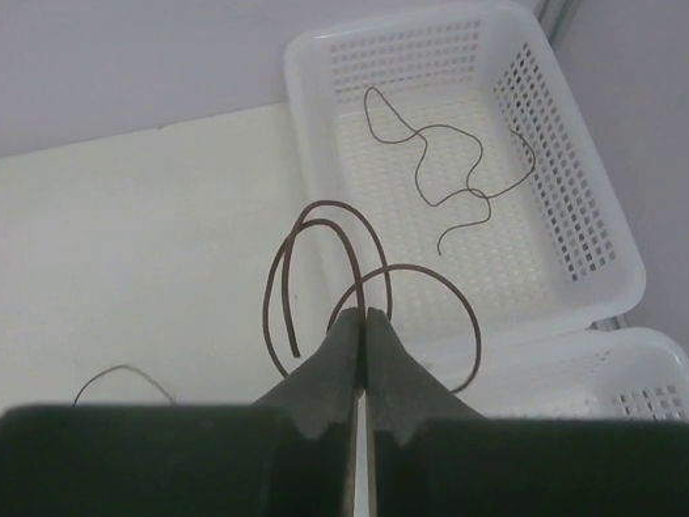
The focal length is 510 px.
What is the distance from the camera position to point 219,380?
0.52 meters

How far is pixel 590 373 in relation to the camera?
0.47 metres

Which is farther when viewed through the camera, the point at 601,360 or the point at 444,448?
the point at 601,360

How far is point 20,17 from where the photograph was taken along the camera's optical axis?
463 millimetres

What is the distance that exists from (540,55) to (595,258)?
0.23m

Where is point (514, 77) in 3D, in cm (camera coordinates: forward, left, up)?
(58.5, -19.8, 21.0)

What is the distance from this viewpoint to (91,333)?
541 mm

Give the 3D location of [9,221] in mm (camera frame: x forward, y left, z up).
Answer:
(591, 378, 42)

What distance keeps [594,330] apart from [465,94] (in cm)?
34.9

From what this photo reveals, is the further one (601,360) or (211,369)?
(211,369)

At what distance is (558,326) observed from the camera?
42.2cm

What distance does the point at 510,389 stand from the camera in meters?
0.47

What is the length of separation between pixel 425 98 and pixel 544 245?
0.23m

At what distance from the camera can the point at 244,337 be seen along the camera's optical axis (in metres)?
0.54

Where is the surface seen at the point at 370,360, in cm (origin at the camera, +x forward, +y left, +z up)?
(10.4, -0.5, -2.1)

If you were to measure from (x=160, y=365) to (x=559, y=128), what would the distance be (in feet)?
1.56

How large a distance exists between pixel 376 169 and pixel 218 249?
0.20m

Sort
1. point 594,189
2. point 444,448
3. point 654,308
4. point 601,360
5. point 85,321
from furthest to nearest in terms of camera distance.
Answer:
point 85,321, point 654,308, point 594,189, point 601,360, point 444,448

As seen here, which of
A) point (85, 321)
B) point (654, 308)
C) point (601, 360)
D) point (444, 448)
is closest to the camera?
point (444, 448)

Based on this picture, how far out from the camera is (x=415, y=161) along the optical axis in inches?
23.57

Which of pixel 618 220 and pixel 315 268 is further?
pixel 315 268

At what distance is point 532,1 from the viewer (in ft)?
1.88

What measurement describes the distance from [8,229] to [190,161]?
0.21 m
